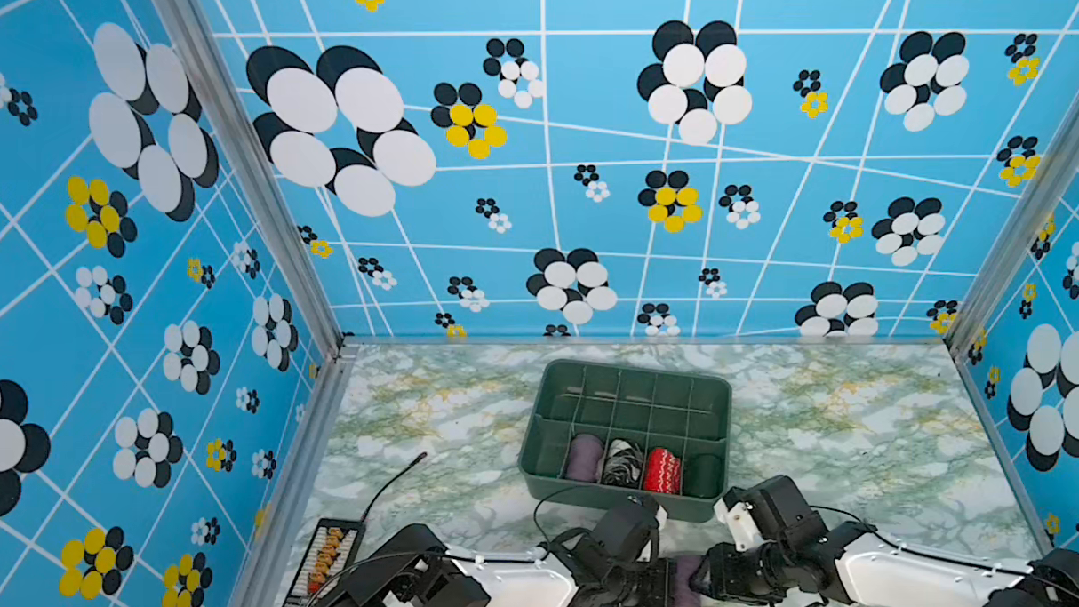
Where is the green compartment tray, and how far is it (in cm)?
(658, 435), 100.8 cm
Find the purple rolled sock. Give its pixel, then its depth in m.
(586, 449), 0.998 m
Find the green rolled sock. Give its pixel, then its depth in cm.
(701, 466), 98.7 cm
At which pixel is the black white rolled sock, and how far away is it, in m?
(623, 461), 0.978 m
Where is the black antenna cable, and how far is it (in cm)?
(420, 457), 106.2 cm
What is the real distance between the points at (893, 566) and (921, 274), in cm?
73.0
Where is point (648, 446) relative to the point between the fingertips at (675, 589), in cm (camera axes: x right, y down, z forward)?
-3.2, -19.2, 8.9
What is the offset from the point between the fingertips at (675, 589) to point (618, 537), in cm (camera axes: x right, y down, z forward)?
-8.4, -11.1, -18.0
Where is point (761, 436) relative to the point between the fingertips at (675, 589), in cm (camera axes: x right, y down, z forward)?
16.2, -20.2, 18.1
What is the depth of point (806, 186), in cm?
102.6
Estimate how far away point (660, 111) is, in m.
0.94
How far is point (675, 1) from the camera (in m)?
0.83
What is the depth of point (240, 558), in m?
1.00
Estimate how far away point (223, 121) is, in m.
0.90
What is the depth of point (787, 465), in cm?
105.4
